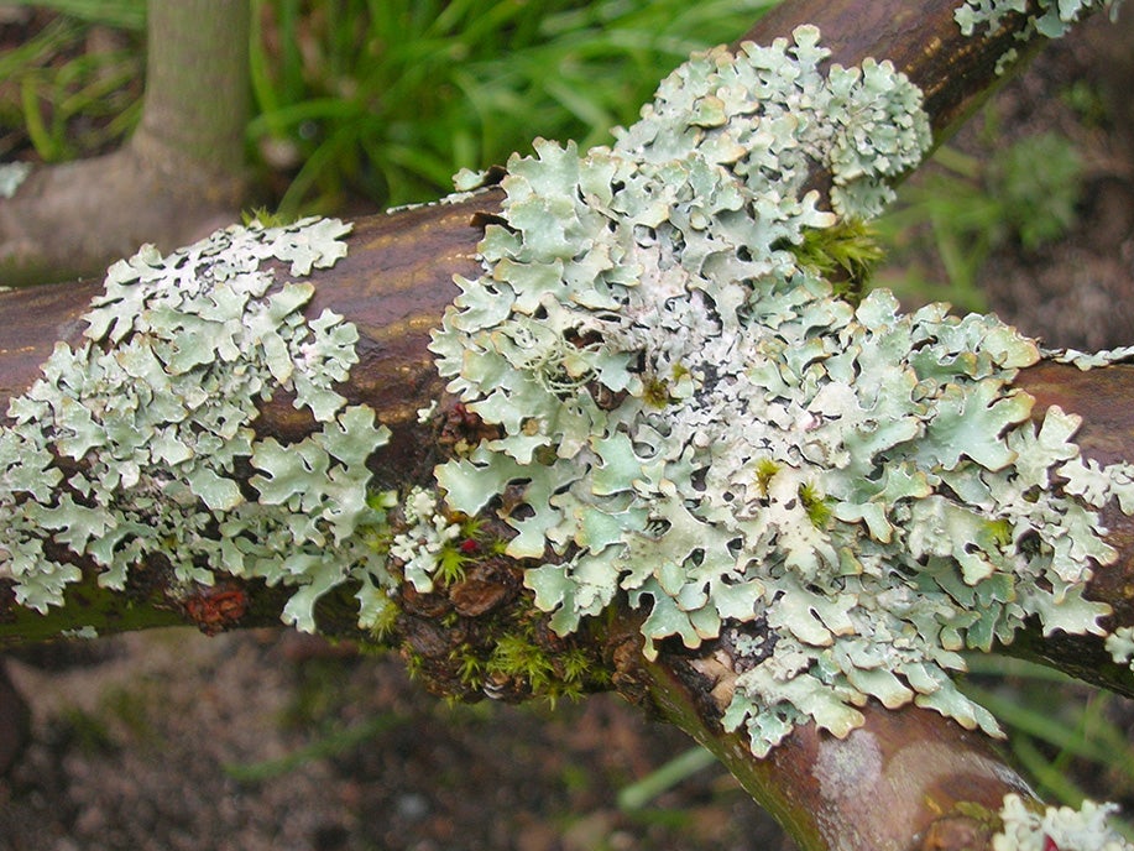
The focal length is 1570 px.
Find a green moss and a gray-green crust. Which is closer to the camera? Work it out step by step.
Green moss: pixel (842, 255), depth ~ 18.9 cm
Gray-green crust: pixel (761, 407), depth ~ 16.8 cm
Compare the depths: 16.8 < 18.9
Answer: gray-green crust
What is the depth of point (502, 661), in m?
0.178
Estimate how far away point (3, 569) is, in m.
0.178
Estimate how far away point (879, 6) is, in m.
0.190
